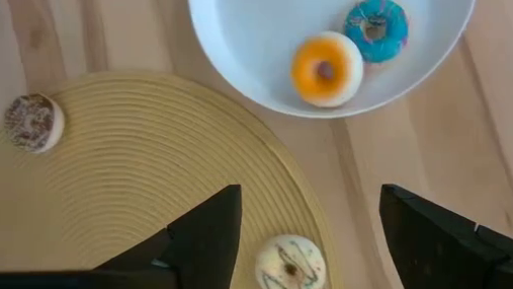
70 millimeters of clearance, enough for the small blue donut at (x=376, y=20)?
Yes
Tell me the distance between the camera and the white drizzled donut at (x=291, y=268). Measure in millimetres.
227 millimeters
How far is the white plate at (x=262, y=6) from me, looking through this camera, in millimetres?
249 millimeters
